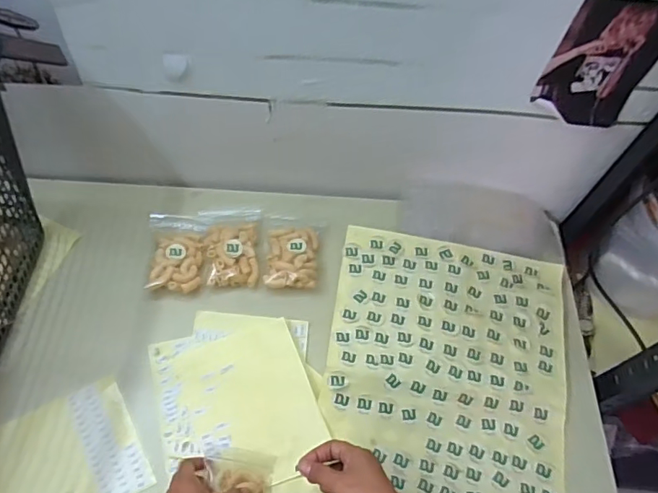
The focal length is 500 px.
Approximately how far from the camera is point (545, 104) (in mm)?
678

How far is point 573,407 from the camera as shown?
67.8 cm

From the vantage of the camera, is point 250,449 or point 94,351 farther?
point 94,351

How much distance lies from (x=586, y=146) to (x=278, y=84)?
18.25 inches

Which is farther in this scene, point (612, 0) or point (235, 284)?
point (235, 284)

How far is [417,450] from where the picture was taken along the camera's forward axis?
633 mm

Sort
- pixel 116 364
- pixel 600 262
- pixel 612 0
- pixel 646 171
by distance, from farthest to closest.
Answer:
1. pixel 600 262
2. pixel 646 171
3. pixel 116 364
4. pixel 612 0

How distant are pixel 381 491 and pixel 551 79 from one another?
1.716ft

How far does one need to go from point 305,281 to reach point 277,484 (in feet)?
0.927

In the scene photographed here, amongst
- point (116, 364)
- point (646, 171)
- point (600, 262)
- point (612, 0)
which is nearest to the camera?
point (612, 0)

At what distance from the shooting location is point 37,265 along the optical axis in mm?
716

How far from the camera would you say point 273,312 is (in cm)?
73.8

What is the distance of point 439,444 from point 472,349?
0.136 m

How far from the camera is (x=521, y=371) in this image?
2.255ft

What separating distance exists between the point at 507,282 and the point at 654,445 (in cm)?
83.7

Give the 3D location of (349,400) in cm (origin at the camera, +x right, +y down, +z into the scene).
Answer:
(2.4, 20.5, 64.3)

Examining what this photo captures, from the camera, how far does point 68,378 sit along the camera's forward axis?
641 millimetres

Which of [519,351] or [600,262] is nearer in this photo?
[519,351]

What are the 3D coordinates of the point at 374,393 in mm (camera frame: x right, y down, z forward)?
(57, 196, 648)

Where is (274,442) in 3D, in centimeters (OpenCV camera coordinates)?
(-7.3, 25.6, 61.7)

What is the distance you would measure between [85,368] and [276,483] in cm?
30.9

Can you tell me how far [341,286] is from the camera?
72.3 cm

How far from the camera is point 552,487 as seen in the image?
624 millimetres
